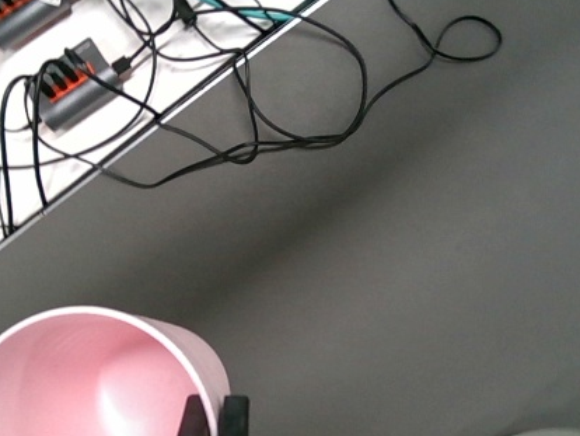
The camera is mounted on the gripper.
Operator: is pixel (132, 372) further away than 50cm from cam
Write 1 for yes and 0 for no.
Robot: 0
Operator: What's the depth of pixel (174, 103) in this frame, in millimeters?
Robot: Looks like 598mm.
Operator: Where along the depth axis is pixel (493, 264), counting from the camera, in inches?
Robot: That's 22.8in.
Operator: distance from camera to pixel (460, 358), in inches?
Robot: The depth is 22.4in.
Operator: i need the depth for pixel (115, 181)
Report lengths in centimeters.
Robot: It's about 58.2cm away.
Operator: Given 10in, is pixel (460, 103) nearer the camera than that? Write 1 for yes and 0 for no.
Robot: 0
